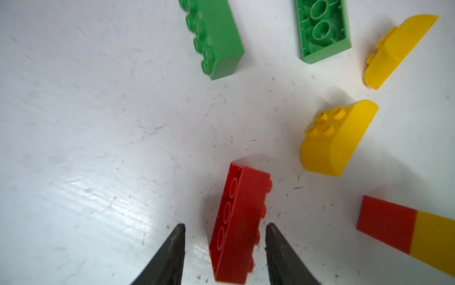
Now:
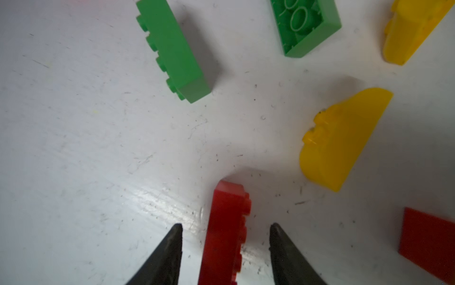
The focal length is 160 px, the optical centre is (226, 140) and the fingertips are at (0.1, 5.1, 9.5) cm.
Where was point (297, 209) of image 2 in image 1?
[294, 193]
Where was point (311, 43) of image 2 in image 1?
[325, 54]
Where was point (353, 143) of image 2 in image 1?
[353, 140]
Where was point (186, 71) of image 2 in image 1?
[229, 44]
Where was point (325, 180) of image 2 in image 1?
[331, 166]
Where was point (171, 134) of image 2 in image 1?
[187, 108]
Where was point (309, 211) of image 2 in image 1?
[303, 195]
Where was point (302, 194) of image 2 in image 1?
[299, 180]
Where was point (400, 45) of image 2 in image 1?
[380, 74]
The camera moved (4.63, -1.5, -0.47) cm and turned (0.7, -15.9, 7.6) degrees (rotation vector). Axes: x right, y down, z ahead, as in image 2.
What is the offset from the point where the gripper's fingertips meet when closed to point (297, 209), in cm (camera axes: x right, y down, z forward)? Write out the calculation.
Match in image 1: (294, 193)
Lens distortion: small
With the camera's turn undone = (294, 193) rotated by (-0.7, 15.9, -7.6) degrees = (364, 191)
Disparity in x = 364 - 297 = 67 px
Pixels from centre = 364 - 226 = 138 px
Depth = (focal length * move right - pixels from centre * move ahead) / disparity = (160 * 4.63 - 138 * (-0.47)) / 67 = (740.8 - (-64.86)) / 67 = 805.66 / 67 = 12.0 cm
Right of the camera: about 5.4 cm
Down from the camera: about 4.8 cm
From the fingertips = (right, down, depth) - fingertips = (5.4, 4.8, 12.0) - (0.1, 5.1, 9.5) = (5.3, -0.3, 2.5) cm
Between the fingers? no
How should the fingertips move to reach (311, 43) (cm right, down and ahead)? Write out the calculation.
Match in image 1: (325, 54)
Lens distortion: small
With the camera's turn undone = (325, 54) rotated by (-0.7, 15.9, -7.6) degrees = (383, 17)
Disparity in x = 383 - 311 = 72 px
Pixels from centre = 383 - 226 = 157 px
Depth = (focal length * move right - pixels from centre * move ahead) / disparity = (160 * 4.63 - 157 * (-0.47)) / 72 = (740.8 - (-73.79)) / 72 = 814.59 / 72 = 11.3 cm
Right of the camera: about 6.1 cm
Down from the camera: about -6.4 cm
From the fingertips = (right, down, depth) - fingertips = (6.1, -6.4, 11.3) - (0.1, 5.1, 9.5) = (6.0, -11.5, 1.8) cm
Between the fingers? no
